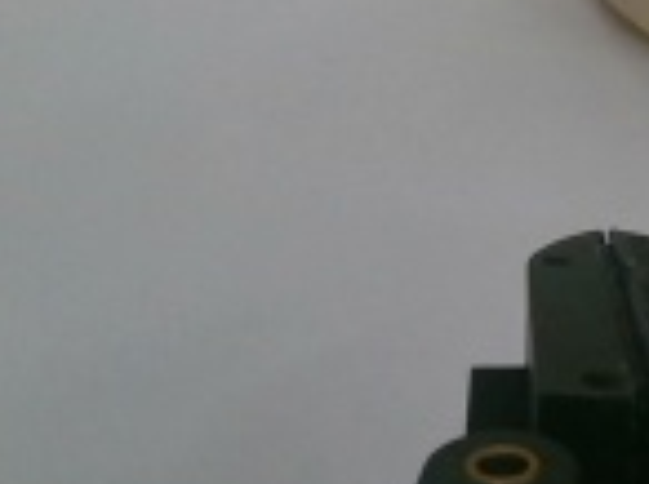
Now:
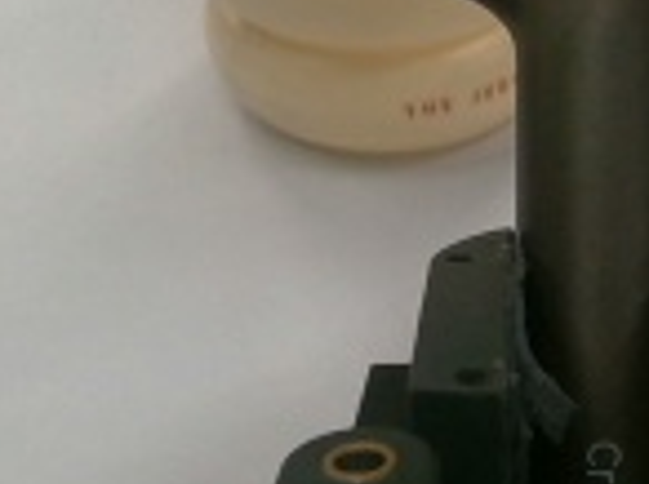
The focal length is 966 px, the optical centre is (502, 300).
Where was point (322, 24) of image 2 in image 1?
out of view
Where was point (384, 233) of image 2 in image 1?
out of view
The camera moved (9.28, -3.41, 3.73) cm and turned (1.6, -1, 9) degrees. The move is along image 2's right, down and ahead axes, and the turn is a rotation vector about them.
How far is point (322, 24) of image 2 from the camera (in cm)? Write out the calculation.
In image 1: out of view, so can't triangulate
Estimated depth ≈ 22.1 cm
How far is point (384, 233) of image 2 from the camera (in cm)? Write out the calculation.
In image 1: out of view, so can't triangulate
Estimated depth ≈ 23.6 cm
